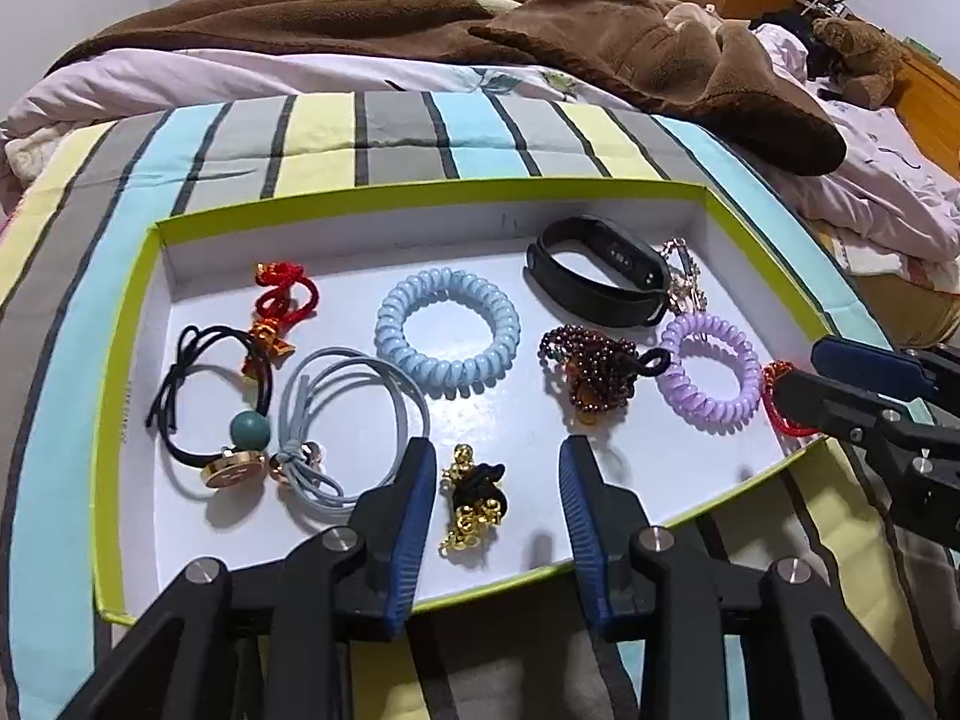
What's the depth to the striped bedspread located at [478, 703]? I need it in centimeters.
9.9 cm

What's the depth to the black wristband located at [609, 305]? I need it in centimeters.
18.5 cm

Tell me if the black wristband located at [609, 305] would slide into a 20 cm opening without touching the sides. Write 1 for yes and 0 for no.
1

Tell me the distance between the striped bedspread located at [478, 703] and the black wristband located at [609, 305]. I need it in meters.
0.151 m

